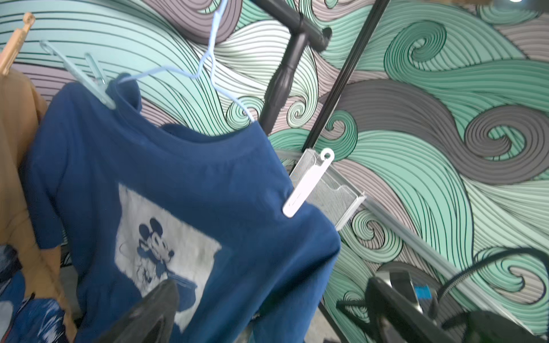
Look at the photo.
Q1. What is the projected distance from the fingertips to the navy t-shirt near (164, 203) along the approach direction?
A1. 152 millimeters.

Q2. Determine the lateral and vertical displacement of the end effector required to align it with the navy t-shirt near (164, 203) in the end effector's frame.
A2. 142 millimeters left, then 60 millimeters down.

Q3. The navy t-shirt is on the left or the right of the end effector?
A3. Left.

